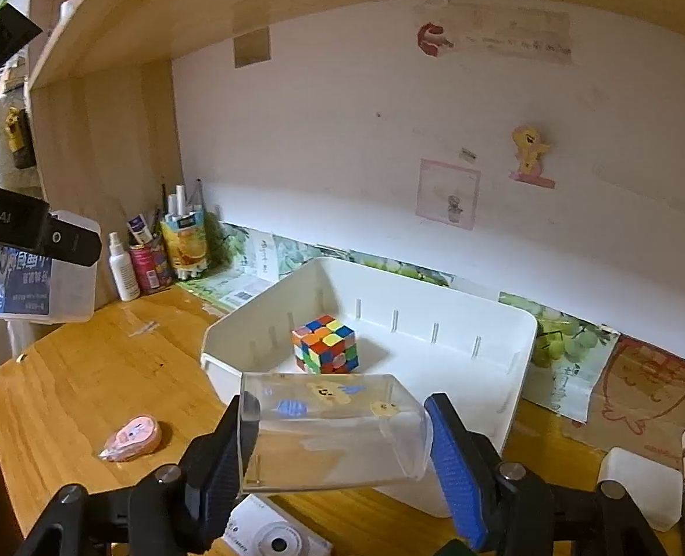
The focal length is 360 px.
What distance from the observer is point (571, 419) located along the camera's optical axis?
0.331 meters

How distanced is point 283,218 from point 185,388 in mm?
299

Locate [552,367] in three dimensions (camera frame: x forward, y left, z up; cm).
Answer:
(38.4, -26.4, -10.7)

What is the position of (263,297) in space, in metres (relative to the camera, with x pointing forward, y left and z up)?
(0.435, 0.097, -0.023)

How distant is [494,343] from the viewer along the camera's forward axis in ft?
1.354

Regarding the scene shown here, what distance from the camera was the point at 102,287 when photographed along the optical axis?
59.1 centimetres

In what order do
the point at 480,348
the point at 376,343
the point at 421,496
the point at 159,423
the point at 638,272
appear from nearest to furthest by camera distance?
the point at 421,496
the point at 638,272
the point at 159,423
the point at 480,348
the point at 376,343

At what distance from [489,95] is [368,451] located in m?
0.360

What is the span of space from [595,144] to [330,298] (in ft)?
1.344

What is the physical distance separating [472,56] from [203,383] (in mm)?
493

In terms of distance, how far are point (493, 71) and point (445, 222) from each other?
0.608 feet

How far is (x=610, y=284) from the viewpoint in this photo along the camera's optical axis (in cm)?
30.8

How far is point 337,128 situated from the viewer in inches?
17.41

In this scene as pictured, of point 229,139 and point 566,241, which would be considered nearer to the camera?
point 566,241

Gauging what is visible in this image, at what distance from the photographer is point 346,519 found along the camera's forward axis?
26.0cm

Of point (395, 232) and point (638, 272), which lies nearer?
point (638, 272)

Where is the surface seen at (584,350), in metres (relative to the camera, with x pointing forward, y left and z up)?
(0.347, -0.285, -0.079)

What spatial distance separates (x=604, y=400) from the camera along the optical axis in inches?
13.56

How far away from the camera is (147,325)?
53.4 centimetres

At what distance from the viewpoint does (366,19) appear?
0.350 meters

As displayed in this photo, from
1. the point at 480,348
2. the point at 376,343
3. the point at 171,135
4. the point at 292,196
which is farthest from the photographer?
the point at 171,135

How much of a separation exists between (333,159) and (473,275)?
0.235 m
